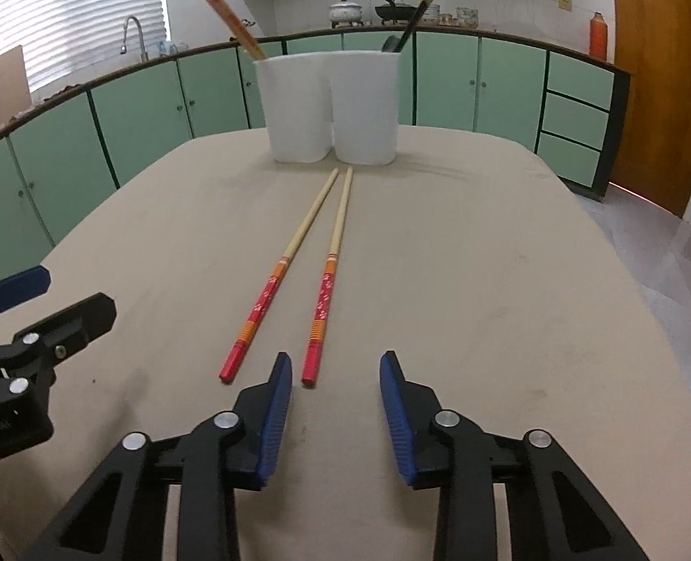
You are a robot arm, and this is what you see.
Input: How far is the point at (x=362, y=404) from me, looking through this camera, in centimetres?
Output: 12 cm.
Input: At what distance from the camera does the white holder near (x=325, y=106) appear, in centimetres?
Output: 29 cm.
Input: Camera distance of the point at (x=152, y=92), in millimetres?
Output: 1118 mm.
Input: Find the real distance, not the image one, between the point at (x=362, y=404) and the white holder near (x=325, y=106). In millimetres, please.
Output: 283 mm.
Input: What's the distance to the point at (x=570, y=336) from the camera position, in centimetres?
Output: 14 cm.
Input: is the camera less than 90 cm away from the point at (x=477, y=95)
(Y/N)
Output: N.
